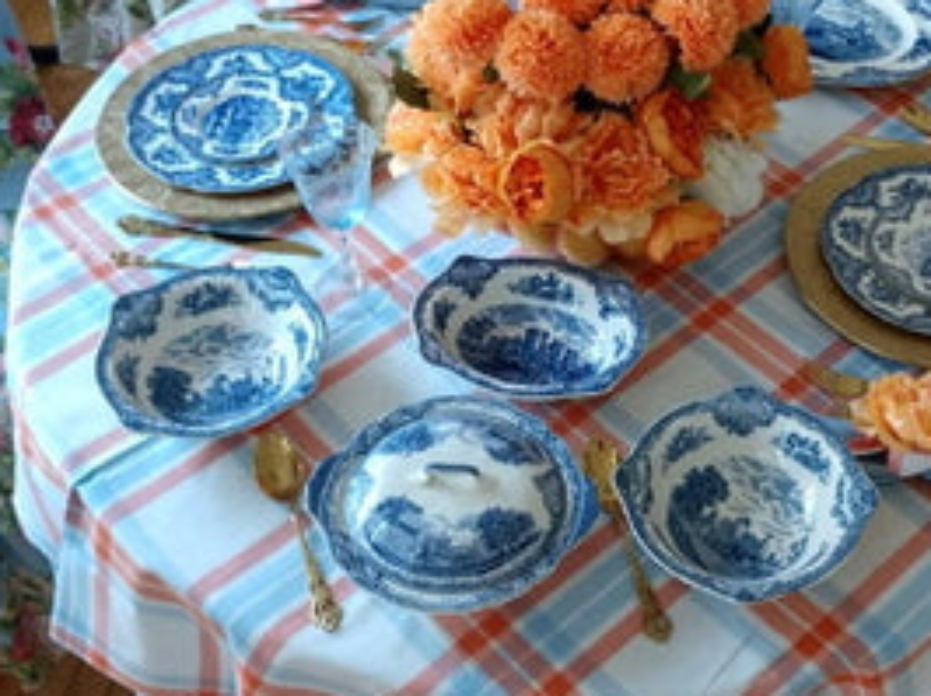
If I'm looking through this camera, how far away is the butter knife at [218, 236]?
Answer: approx. 194.7 centimetres
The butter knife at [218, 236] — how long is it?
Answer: approx. 21.9 centimetres
